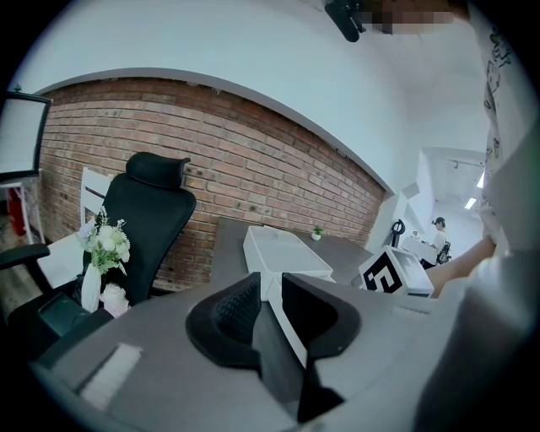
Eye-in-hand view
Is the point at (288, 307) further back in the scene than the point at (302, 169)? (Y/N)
N
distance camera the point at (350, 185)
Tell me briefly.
The depth is 99.4 centimeters.
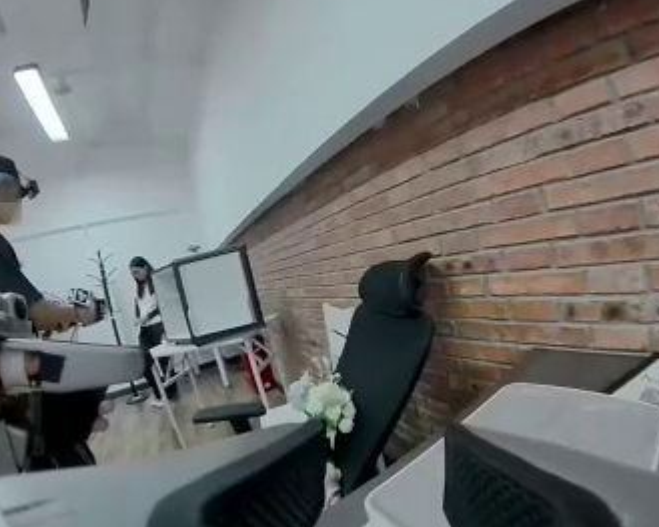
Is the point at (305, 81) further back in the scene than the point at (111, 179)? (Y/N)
N
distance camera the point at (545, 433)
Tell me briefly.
The depth is 22.3 centimeters.
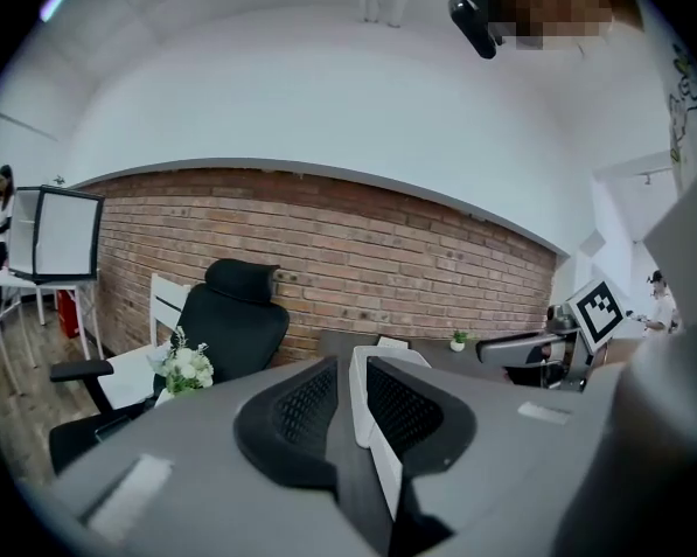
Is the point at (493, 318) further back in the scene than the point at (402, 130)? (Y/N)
Y
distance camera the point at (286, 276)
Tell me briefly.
The depth is 74.4 centimeters.
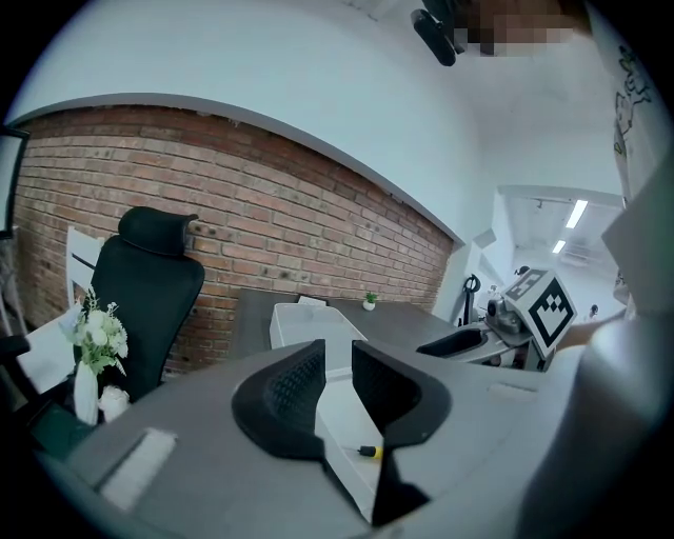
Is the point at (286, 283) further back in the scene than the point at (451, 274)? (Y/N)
N
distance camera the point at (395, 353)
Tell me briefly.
The depth is 8.3 centimeters.
